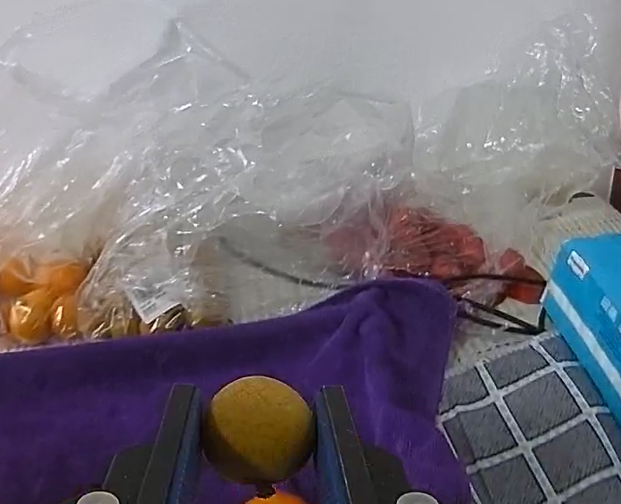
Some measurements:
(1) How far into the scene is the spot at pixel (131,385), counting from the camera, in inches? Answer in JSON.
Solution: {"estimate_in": 13.1}
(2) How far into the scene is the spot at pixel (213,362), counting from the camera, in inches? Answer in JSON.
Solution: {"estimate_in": 13.2}
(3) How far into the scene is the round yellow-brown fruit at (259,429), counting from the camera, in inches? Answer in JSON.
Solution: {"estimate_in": 4.2}
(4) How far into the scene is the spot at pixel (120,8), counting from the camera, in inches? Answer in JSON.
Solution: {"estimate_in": 15.0}
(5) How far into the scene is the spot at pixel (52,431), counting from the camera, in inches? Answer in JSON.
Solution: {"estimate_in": 12.1}
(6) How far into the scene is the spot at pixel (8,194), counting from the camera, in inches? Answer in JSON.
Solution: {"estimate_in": 14.8}
